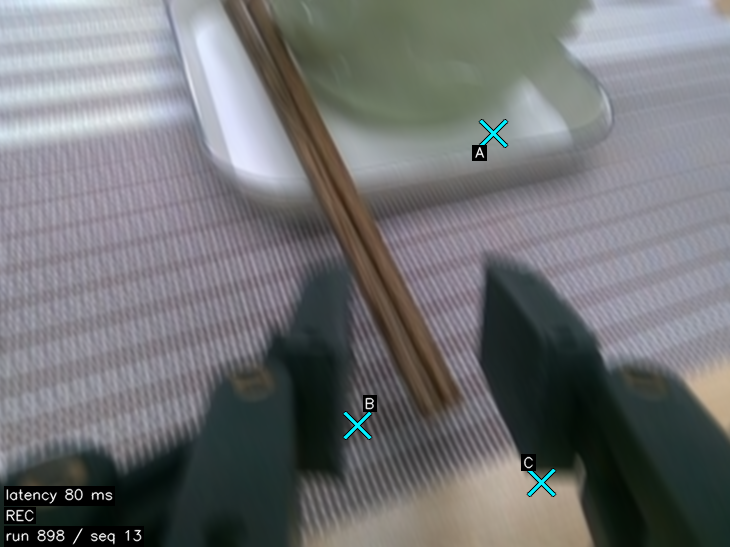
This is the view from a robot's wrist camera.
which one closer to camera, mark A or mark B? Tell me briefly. Of mark A and mark B, nearest the camera position is mark B.
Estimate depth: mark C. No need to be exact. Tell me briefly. The z-distance from the camera to mark C is 12 cm.
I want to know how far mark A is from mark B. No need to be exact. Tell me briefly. The actual distance between mark A and mark B is close to 13 cm.
